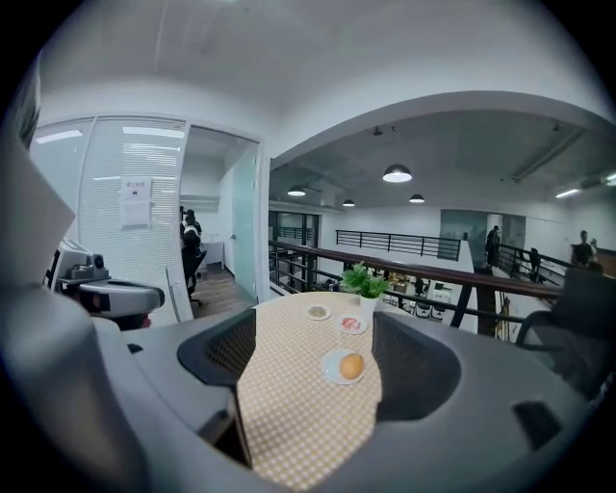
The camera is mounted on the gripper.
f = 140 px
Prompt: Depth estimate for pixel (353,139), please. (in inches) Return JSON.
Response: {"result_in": 119.2}

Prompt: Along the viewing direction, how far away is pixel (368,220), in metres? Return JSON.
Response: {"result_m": 6.724}

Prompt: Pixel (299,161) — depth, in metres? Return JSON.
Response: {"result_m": 4.507}

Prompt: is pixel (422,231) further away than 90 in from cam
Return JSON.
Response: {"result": true}

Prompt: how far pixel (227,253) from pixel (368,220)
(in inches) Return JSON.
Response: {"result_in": 239.9}

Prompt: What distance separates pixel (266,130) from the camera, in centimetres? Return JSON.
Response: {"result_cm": 169.6}

